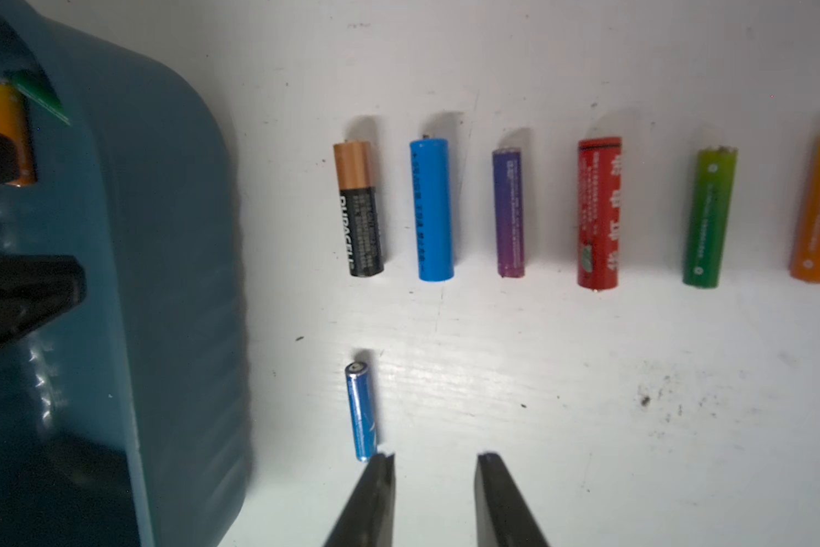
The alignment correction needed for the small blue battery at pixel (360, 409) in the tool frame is 29 millimetres to the left and 39 millimetres down.
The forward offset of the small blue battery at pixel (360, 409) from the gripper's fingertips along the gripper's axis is 57 millimetres.
